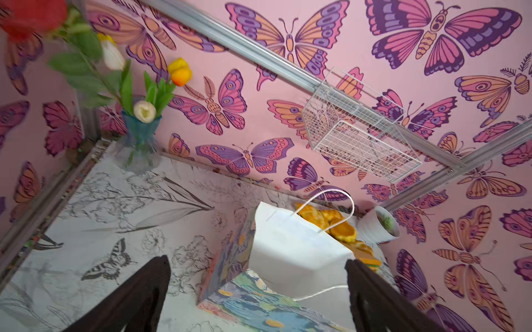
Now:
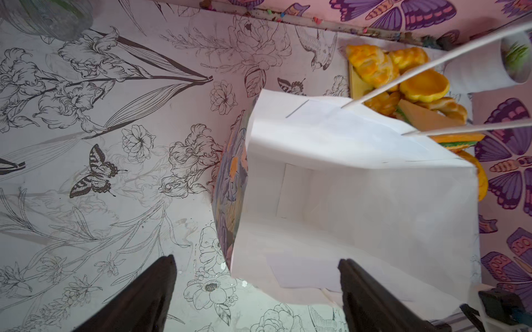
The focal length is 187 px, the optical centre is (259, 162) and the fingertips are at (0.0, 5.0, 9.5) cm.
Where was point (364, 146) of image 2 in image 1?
[305, 243]
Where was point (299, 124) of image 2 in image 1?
[272, 225]
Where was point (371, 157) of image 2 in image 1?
[311, 254]
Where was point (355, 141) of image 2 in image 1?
[299, 238]
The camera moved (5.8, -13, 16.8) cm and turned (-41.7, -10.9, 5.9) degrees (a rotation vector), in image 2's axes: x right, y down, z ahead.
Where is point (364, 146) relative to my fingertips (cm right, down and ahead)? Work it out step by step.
Match in image 1: (305, 243)
Lens distortion: small, but non-square pixels can throw off triangulation
Depth by eye ≈ 20.2 cm
Right of the camera = (x - centre x) × depth / focal length = (364 - 259) × 20.2 / 187 = 11.3 cm
Down from the camera = (y - centre y) × depth / focal length = (146 - 162) × 20.2 / 187 = -1.7 cm
Offset = (right, down, depth) - fingertips = (11.3, -1.7, 20.2) - (0.0, 5.0, 9.5) = (11.3, -6.7, 10.7) cm
Between the fingers? no
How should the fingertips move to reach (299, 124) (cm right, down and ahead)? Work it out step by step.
Match in image 1: (272, 225)
Lens distortion: small, but non-square pixels can throw off triangulation
Depth by eye ≈ 17.6 cm
Right of the camera ≈ 3.8 cm
Down from the camera ≈ -3.4 cm
Offset = (right, down, depth) - fingertips = (3.8, -3.4, 17.6) - (0.0, 5.0, 9.5) = (3.8, -8.4, 8.1) cm
Between the fingers? no
